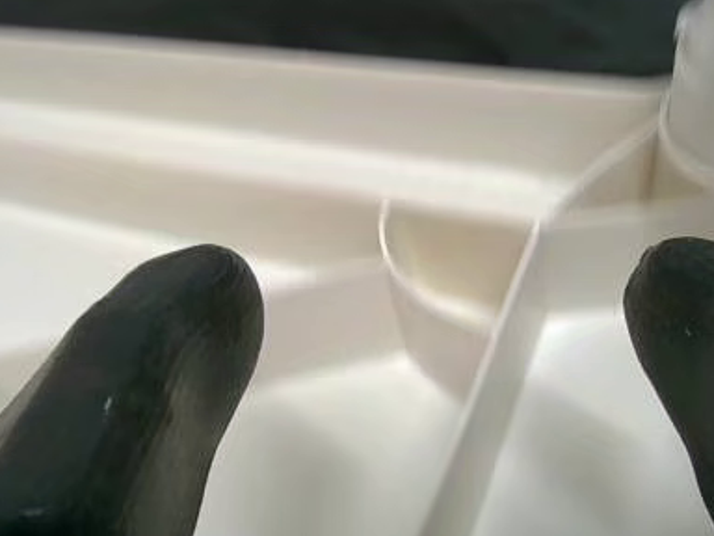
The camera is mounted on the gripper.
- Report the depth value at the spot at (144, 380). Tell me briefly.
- 67mm, roughly.
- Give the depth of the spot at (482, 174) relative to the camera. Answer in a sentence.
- Its depth is about 208mm.
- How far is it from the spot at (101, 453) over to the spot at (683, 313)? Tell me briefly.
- Roughly 64mm in a straight line.
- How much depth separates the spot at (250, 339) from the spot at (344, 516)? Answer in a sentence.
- It's 53mm farther away.
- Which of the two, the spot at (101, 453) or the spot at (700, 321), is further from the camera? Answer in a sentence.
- The spot at (700, 321) is farther.
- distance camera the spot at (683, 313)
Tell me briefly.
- 86mm, roughly.
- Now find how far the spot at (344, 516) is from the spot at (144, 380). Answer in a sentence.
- It's about 92mm.
